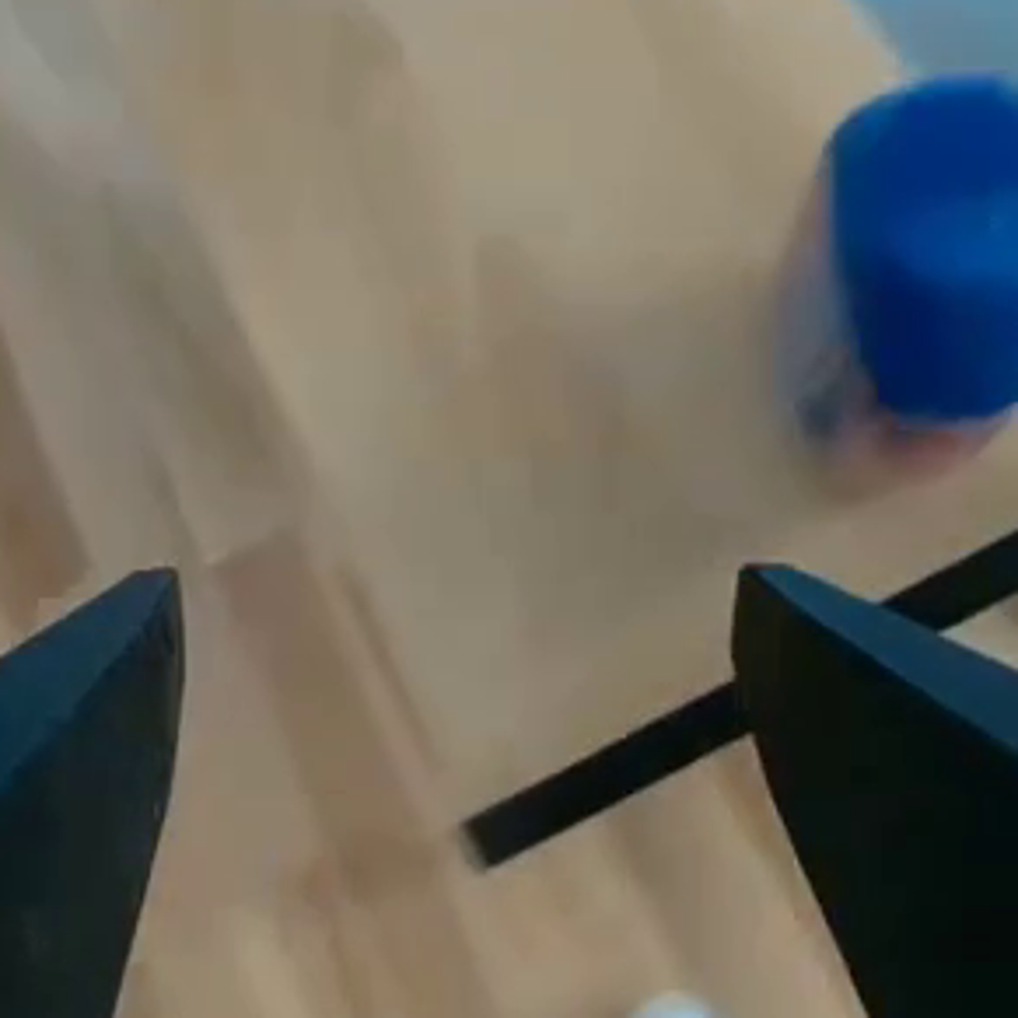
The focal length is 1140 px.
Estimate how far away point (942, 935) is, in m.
0.075
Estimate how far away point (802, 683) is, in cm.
9.2
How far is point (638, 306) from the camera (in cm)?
30.1
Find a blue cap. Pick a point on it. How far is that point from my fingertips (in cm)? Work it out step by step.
Where the fingertips would meet: at (478, 611), depth ~ 10.9 cm
Blue cap: at (949, 155), depth ~ 20.5 cm
Ahead = object depth - fingertip depth = 20.5 - 10.9 = 9.6 cm
Right of the fingertips ~ 9.5 cm
Down from the fingertips ~ -6.6 cm
Straight-line distance = sqrt(ahead**2 + right**2 + down**2) = sqrt(9.6**2 + 9.5**2 + (-6.6)**2) = 15.0 cm
